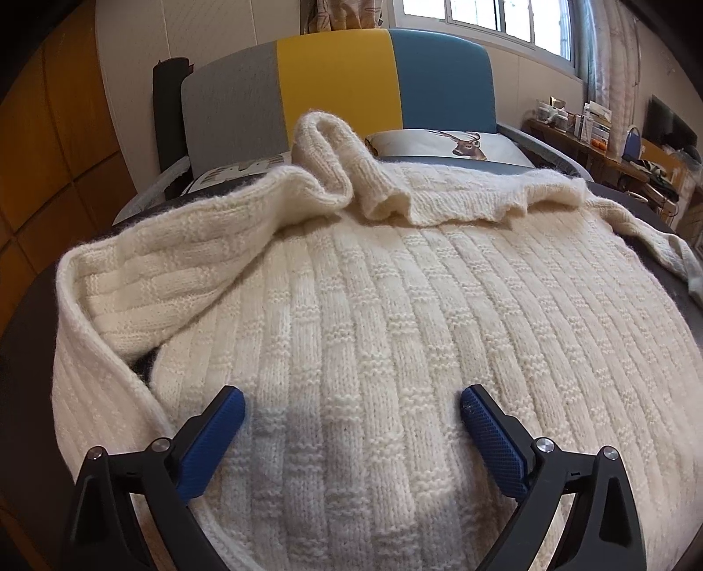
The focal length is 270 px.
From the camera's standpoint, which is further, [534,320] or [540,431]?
[534,320]

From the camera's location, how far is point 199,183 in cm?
60.7

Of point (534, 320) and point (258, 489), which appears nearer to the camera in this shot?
point (258, 489)

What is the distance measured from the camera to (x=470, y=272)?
153 millimetres

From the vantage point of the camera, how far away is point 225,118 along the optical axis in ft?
2.186

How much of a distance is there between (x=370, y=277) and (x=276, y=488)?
11.7cm

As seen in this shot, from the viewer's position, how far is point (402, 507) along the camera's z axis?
0.074 meters

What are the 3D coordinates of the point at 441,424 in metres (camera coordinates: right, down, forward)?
(0.036, 0.046, 0.095)

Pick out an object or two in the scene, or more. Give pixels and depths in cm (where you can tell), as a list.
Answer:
- dark round table (27, 352)
- cream knitted sweater (374, 316): 13.3 cm
- deer pillow (457, 143): 61.1 cm

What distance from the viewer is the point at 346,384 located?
0.359ft

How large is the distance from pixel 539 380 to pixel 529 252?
0.110 metres

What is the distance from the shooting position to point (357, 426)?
3.83 inches

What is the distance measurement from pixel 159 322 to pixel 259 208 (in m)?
0.085

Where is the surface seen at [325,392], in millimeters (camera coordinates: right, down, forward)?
(-10, 35, 108)

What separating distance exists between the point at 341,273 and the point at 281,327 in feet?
0.158

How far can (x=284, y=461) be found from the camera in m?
0.089

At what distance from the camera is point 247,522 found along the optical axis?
0.234 feet

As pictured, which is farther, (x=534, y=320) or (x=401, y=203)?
(x=401, y=203)
